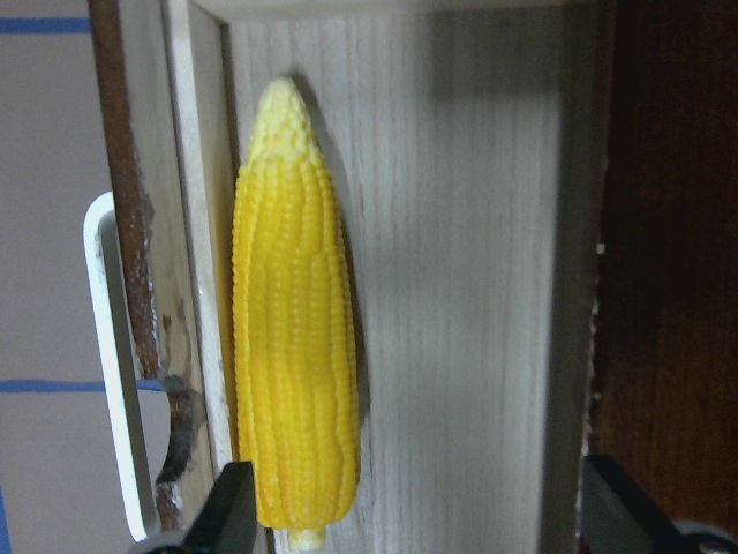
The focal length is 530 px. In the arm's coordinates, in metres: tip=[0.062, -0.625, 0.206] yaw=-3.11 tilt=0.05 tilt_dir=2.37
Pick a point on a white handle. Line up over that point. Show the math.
White handle: at (100, 233)
Going straight down, the gripper lands at: (393, 370)
Gap right in the image ≈ -0.116 m
Gap up in the image ≈ 0.070 m
Image right, in the arm's axes = (cos(yaw), sin(yaw)) = (cos(-3.11), sin(-3.11)) = (-1.000, -0.032)
Image up, in the arm's axes = (-sin(yaw), cos(yaw)) = (0.032, -1.000)
Move = gap right × image right + gap up × image up = -0.116 × (-1.000, -0.032) + 0.070 × (0.032, -1.000) = (0.118, -0.066) m
New position = tip + move = (0.062, -0.625) + (0.118, -0.066) = (0.180, -0.691) m
Distance to move = √(0.118² + (-0.066)²) = 0.135 m
Lined up to begin with (within 0.02 m)? 0.135 ≥ 0.02, so no
